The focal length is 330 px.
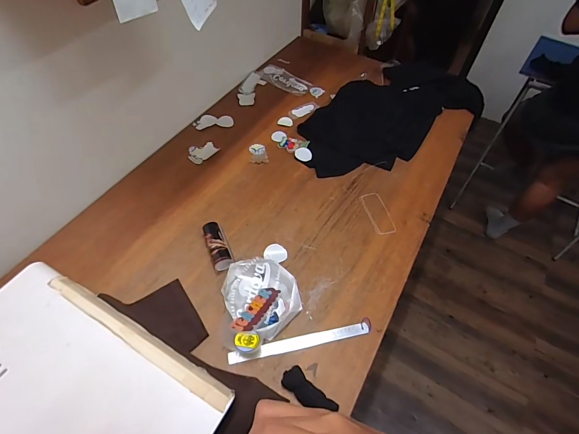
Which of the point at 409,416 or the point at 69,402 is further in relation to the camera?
the point at 409,416

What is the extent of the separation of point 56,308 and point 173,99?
2.547 ft

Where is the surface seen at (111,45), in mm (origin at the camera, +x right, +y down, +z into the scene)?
(-489, -473, 912)

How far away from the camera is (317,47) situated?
5.200 feet

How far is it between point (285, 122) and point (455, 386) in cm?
135.5

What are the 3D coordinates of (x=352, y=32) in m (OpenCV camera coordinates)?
(0.279, -0.816, 1.468)

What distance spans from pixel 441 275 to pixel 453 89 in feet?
2.988

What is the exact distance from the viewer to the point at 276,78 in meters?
1.416

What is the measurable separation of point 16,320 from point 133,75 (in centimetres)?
72.5

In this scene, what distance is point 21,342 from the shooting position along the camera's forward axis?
59.2 cm

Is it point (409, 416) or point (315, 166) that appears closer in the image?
point (315, 166)

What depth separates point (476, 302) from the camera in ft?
5.477

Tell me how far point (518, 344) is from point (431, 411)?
1.777 ft

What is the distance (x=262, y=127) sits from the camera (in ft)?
4.007

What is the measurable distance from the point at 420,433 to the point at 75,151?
5.308 ft

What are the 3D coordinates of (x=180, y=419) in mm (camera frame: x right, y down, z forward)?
(-176, 328, 535)

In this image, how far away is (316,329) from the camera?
80.3 centimetres

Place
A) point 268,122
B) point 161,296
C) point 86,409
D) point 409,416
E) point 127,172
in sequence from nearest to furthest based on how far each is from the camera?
point 86,409 → point 161,296 → point 127,172 → point 268,122 → point 409,416

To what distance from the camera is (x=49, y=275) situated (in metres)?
0.673

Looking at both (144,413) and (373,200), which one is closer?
(144,413)

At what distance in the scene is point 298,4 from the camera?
153.6 centimetres

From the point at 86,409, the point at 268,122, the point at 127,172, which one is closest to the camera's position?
the point at 86,409

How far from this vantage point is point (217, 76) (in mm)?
1264
